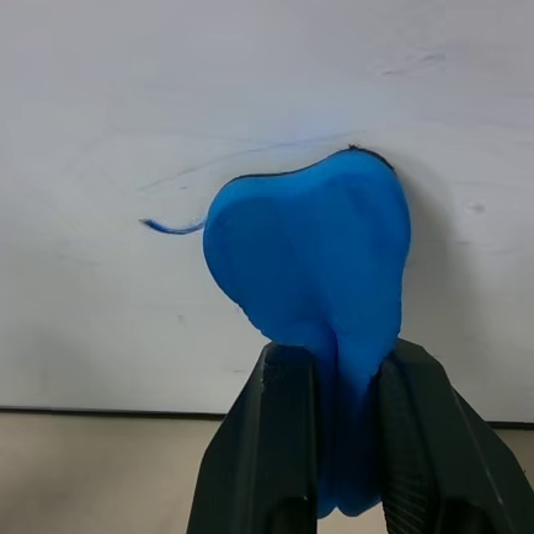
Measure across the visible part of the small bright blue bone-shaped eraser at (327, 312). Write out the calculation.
Actual size ~ 5.8 cm
Opposite edges: (290, 173), (377, 501)
Size in the image = sqrt((377 - 290)**2 + (501 - 173)**2) = 339 px
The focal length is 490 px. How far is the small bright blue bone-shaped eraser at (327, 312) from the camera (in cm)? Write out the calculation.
Distance = focal length * actual size / size in the image = 490 * 5.8 / 339 = 8.4 cm
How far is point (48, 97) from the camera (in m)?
0.09
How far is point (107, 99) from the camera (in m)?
0.09
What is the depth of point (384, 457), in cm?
7.5
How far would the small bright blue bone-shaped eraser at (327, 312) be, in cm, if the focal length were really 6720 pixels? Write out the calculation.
Distance = focal length * actual size / size in the image = 6720 * 5.8 / 339 = 115.0 cm
